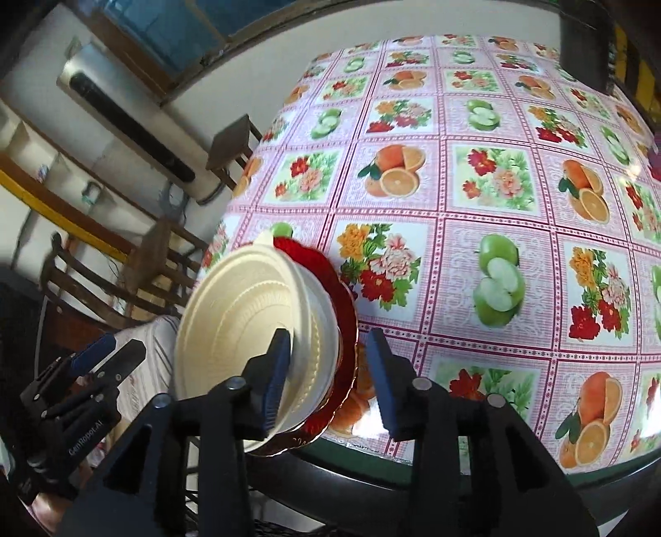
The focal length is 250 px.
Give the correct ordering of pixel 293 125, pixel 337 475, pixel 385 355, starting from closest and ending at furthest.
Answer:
pixel 385 355
pixel 337 475
pixel 293 125

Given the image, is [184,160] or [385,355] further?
[184,160]

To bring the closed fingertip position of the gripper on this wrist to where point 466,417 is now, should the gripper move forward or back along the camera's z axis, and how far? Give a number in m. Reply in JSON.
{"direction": "back", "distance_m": 0.063}

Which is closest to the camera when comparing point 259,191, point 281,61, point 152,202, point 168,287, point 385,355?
point 385,355

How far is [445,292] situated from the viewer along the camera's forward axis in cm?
20.2

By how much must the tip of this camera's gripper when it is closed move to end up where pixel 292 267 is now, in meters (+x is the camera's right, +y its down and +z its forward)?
(-0.022, -0.040, 0.023)

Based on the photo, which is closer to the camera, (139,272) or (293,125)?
(293,125)

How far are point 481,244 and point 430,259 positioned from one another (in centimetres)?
5.2

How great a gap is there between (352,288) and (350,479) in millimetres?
179

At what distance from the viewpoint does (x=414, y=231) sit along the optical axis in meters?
0.236

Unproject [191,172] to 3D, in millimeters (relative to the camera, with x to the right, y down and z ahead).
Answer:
(-1009, -745, 1586)

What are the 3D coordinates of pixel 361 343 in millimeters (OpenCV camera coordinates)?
(29, 62, 215)

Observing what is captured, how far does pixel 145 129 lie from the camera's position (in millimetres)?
1158

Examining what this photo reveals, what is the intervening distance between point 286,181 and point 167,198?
1.956m

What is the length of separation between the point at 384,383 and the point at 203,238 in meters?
1.887

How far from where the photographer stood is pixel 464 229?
0.705 ft

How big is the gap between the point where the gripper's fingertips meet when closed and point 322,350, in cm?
2.3

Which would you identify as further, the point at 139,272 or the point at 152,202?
the point at 152,202

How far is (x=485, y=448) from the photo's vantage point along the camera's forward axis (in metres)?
0.051

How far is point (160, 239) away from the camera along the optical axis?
105.7 centimetres

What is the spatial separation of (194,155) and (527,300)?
203.0cm

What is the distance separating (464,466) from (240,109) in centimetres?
192.4

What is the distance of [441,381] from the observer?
17.4 cm

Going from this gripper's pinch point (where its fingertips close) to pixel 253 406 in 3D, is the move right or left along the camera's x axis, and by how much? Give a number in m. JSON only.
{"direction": "left", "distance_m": 0.025}

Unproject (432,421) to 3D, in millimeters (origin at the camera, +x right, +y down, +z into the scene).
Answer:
(31, 44, 61)

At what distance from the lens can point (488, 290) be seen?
0.186m

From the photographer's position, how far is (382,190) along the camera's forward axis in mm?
270
